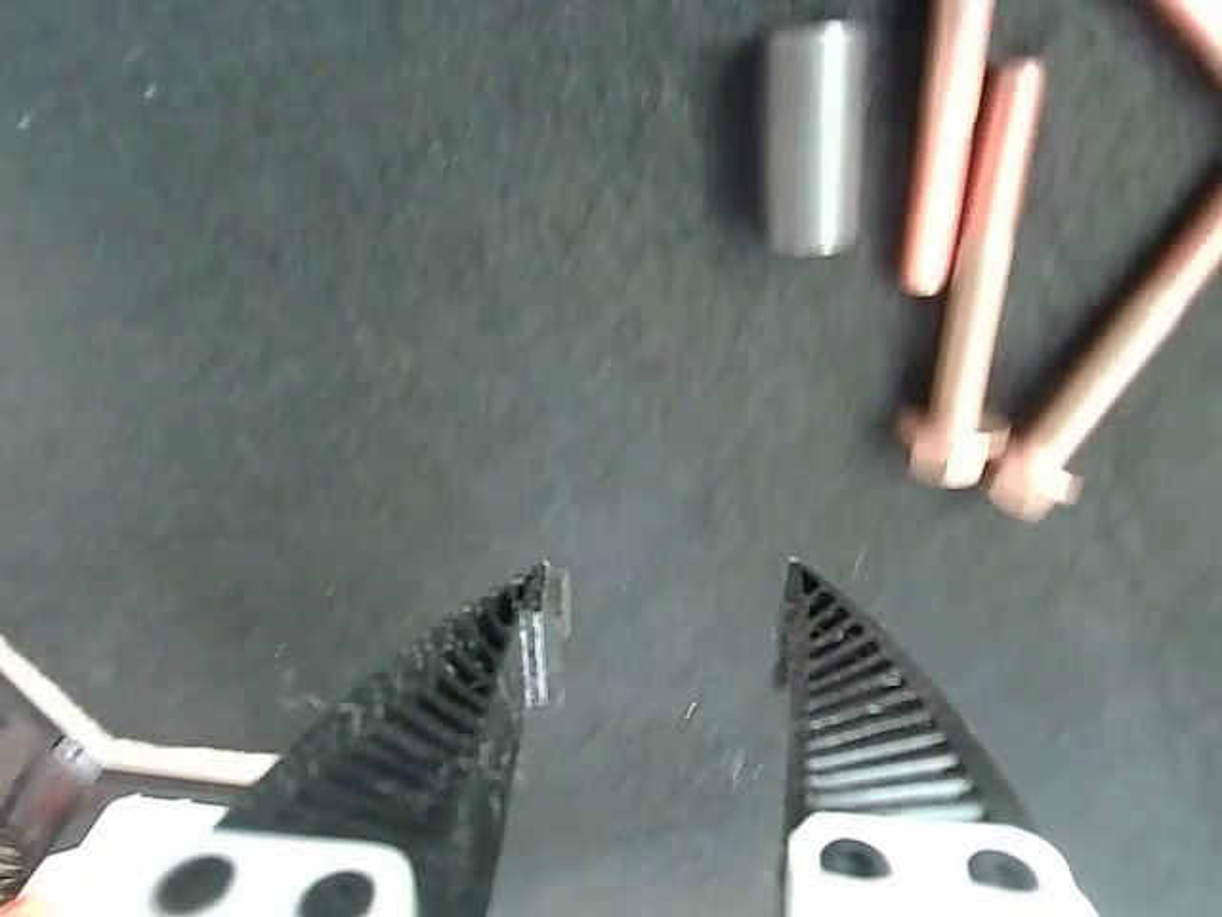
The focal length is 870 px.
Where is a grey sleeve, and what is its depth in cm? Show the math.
Location: (812, 136)
Opposite edges: (761, 137), (862, 141)
Size in pixels = sqrt((862 - 761)^2 + (141 - 137)^2) = 101 px
True size ≈ 1.7 cm
Distance from the camera = focal length * true size / size in pixels = 870 * 1.7 / 101 = 14.6 cm
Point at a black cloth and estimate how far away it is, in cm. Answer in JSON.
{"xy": [289, 289], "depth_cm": 17.7}
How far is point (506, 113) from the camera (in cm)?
15.9
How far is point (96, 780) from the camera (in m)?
0.249
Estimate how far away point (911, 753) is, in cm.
8.9
